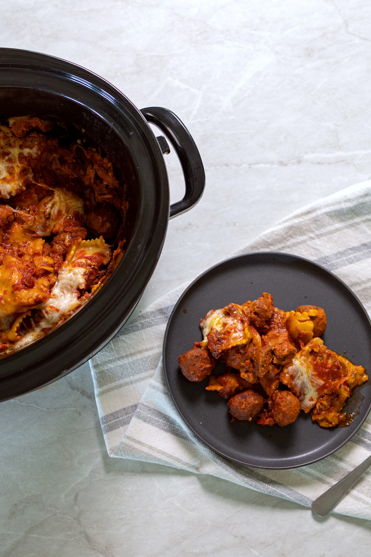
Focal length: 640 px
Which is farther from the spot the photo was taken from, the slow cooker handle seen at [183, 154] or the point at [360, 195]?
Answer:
The point at [360, 195]
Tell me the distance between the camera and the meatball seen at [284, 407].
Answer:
About 63.2cm
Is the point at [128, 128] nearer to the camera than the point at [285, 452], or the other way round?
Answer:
The point at [128, 128]
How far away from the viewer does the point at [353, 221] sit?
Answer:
About 72.8cm
